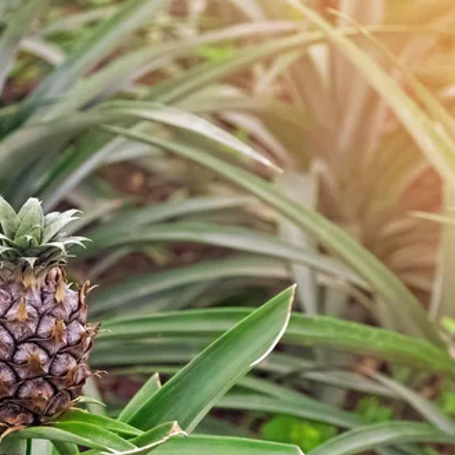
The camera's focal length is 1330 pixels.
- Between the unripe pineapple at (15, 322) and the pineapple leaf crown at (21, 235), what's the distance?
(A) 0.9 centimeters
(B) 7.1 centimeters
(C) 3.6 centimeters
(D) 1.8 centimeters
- B
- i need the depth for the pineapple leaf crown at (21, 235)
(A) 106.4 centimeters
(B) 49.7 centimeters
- A
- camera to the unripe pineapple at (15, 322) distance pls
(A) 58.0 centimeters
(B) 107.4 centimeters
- B
